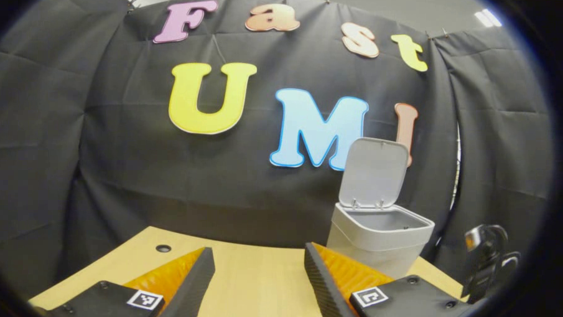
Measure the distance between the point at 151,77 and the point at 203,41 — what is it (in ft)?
0.852

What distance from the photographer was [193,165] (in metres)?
0.651

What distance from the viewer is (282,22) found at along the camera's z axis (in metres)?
0.622

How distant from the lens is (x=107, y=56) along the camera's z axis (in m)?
0.523

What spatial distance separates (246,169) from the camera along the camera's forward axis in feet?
2.226

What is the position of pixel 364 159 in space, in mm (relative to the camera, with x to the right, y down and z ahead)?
(226, 1, 509)

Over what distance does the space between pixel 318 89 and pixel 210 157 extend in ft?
1.542

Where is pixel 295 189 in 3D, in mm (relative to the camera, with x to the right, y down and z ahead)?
(53, 127, 710)

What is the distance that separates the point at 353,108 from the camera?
2.257 feet

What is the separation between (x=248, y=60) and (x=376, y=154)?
1.829 ft

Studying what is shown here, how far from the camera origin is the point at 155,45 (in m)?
0.569

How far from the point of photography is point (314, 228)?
0.741 m

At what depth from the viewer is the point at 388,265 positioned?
0.323 metres

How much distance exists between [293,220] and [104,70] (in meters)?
1.108

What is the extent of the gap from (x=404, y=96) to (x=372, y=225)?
607mm

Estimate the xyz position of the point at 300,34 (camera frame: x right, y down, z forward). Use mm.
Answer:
(91, -549, 641)

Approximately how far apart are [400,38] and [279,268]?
123.0 centimetres

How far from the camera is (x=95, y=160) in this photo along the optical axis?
571mm
